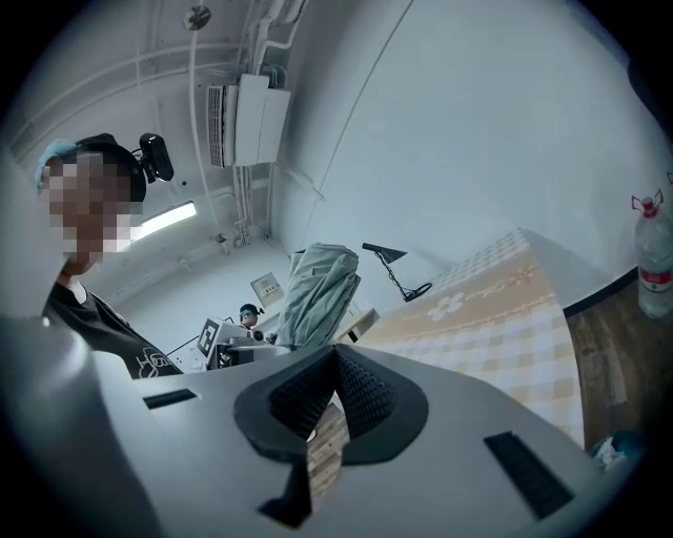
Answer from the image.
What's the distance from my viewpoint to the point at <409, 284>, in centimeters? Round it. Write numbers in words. One hundred thirty-four centimetres
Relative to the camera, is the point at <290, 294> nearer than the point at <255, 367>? No
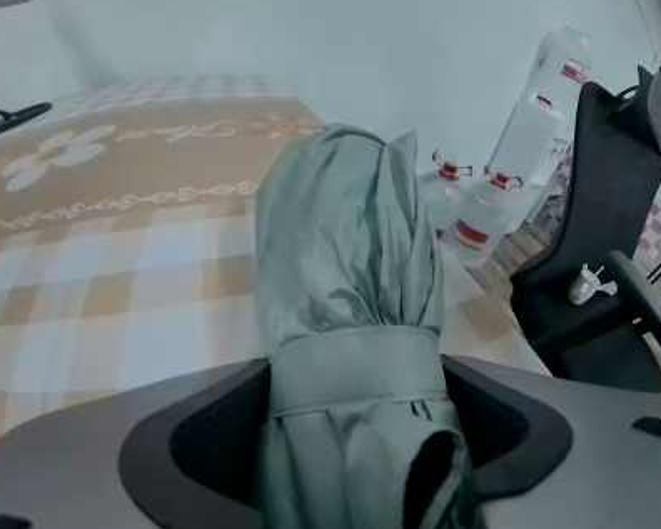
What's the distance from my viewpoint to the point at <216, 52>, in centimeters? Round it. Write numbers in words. Fifty-six centimetres
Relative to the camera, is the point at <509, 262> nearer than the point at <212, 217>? No
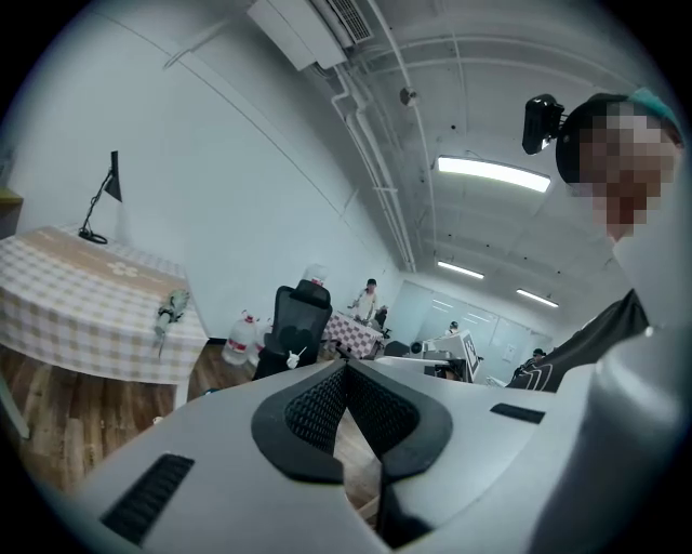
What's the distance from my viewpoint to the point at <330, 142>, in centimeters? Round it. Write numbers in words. One hundred seventy-three centimetres
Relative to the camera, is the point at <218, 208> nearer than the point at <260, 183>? Yes
